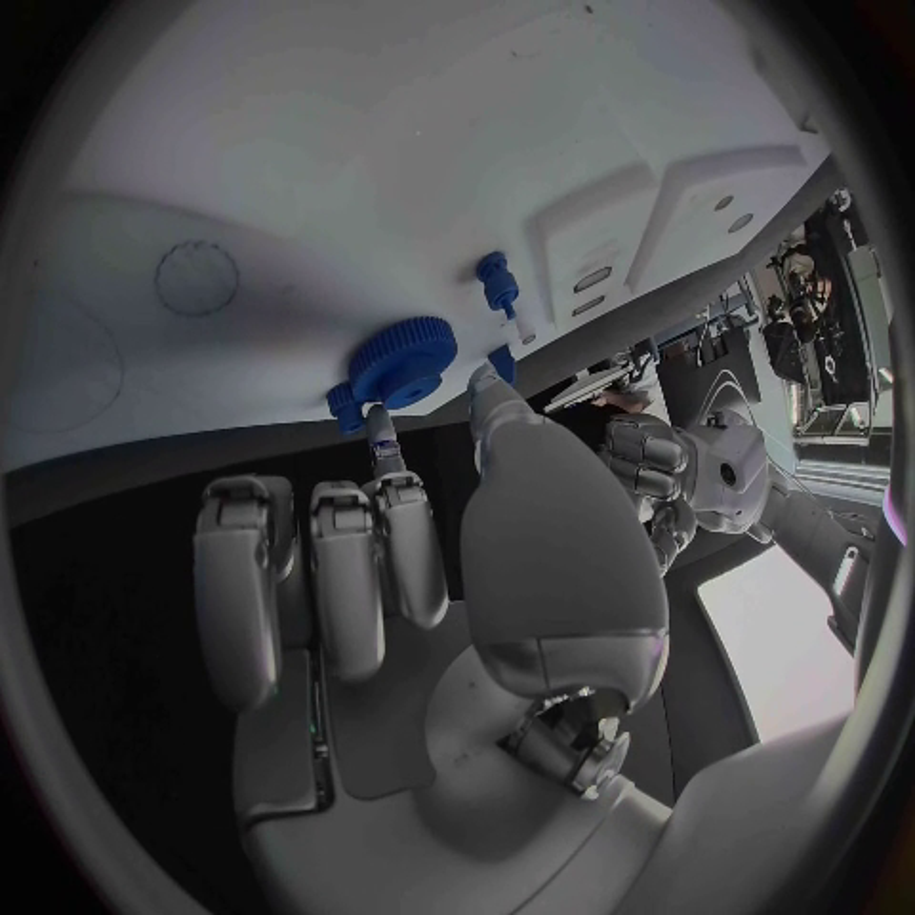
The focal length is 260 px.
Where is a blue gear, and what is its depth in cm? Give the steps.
Pixel: (401, 363)
Edge pixels: (353, 390), (455, 338)
Size in pixels = sqrt((455 - 353)**2 + (390 - 338)**2) = 114 px
Physical size ~ 5.4 cm
Depth = focal length * physical size / size in pixels = 260 * 5.4 / 114 = 12.3 cm
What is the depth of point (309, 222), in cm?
4.7
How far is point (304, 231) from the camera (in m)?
0.048
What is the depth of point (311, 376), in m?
0.115
